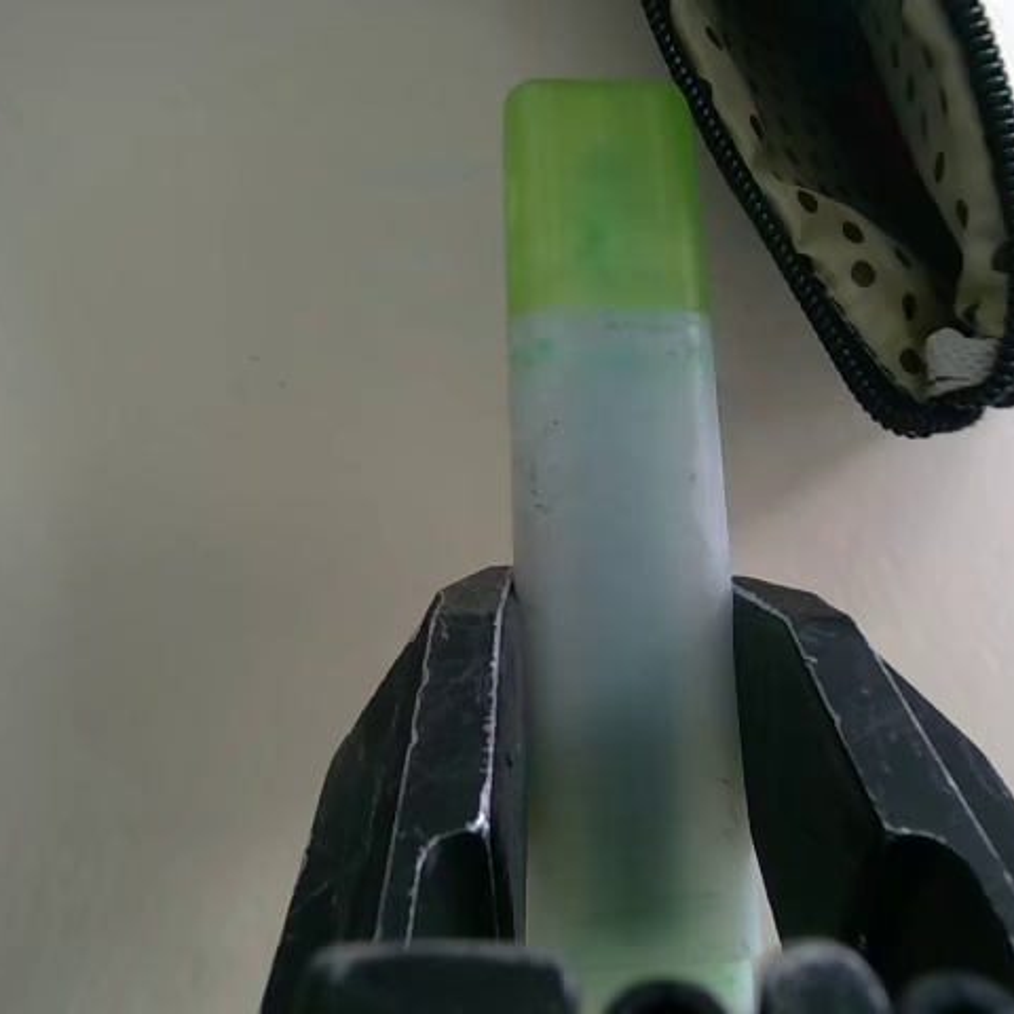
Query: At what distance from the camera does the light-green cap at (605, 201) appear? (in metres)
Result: 0.094 m
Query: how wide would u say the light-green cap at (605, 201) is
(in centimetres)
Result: 2.2 cm
